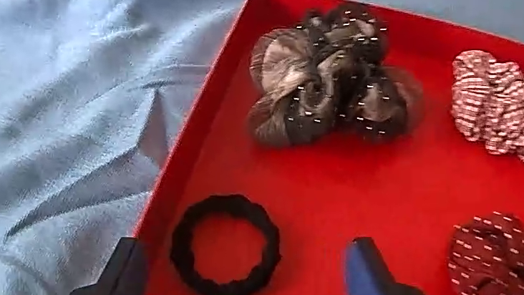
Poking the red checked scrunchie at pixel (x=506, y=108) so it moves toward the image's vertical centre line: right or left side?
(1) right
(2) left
1
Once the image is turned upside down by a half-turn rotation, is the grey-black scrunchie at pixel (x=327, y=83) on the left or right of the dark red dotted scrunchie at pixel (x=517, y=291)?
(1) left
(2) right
2
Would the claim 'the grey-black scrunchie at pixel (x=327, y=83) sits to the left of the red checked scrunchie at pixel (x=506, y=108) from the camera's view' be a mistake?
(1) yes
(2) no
2
